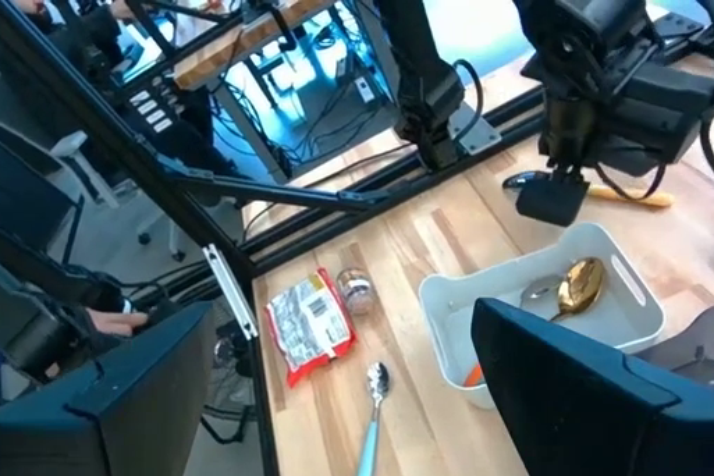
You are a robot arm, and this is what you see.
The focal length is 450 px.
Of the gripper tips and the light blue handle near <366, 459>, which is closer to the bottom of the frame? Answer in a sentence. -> The light blue handle near <366, 459> is closer to the bottom edge than the gripper tips.
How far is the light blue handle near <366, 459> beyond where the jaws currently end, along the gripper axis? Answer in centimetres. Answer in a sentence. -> The axial distance from the jaws to the light blue handle near <366, 459> is 28.0 cm.
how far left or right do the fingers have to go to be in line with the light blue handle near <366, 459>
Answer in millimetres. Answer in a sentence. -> Centering the tool tip on the light blue handle near <366, 459> calls for a sideways translation of 52 mm right.
